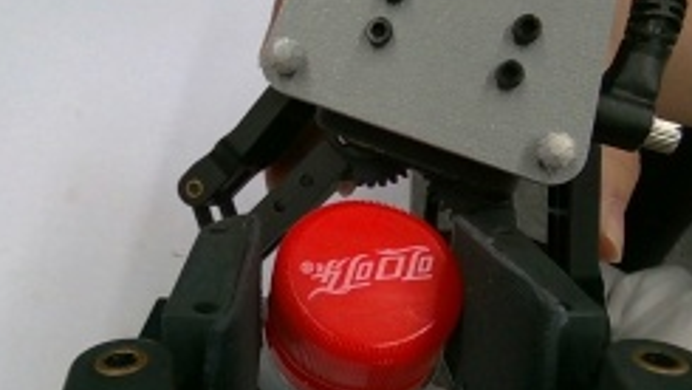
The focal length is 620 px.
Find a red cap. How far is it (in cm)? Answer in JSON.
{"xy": [362, 309], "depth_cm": 9.6}
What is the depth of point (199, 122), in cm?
36.3
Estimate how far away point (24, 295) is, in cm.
30.1
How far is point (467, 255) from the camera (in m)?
0.103
